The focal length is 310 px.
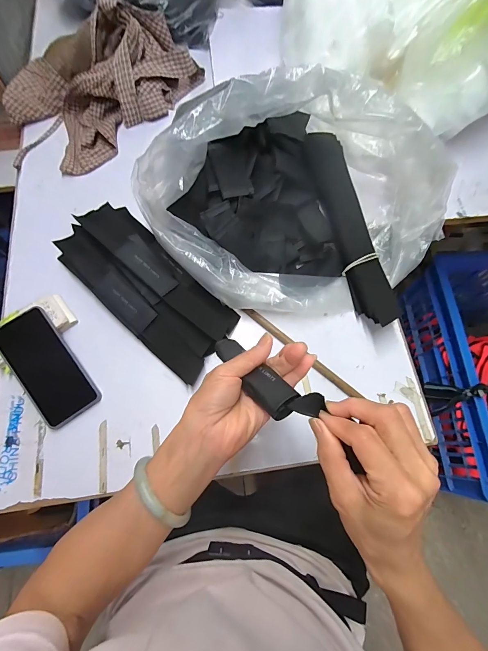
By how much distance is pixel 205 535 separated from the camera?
40.2cm

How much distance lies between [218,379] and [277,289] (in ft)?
0.757

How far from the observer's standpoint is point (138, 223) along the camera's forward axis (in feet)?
1.780

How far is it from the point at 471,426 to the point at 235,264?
2.260ft

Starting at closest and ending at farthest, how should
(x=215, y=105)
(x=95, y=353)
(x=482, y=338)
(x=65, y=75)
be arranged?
(x=215, y=105), (x=95, y=353), (x=65, y=75), (x=482, y=338)

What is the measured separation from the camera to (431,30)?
0.469 m

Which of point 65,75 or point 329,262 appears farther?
point 65,75

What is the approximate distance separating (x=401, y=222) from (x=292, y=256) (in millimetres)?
175

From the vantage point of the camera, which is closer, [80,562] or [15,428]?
[80,562]

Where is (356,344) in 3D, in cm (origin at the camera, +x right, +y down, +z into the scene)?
(16.9, 2.9, 47.5)

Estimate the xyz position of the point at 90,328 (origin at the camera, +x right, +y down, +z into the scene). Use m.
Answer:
(-0.236, 0.005, 0.478)

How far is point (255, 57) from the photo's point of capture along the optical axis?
27.29 inches

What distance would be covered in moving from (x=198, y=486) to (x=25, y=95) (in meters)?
0.769

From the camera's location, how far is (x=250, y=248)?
0.471 m

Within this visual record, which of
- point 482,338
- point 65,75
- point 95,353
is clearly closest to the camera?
point 95,353

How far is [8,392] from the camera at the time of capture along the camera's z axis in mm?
439

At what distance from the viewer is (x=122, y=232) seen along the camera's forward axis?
1.694ft

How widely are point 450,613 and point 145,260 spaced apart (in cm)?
51.5

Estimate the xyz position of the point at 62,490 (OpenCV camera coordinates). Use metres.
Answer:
(-0.242, 0.219, 0.401)

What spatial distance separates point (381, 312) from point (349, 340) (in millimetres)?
63

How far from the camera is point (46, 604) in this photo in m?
0.240

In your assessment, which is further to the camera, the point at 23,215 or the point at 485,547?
the point at 485,547

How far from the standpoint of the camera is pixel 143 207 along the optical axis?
0.449 m
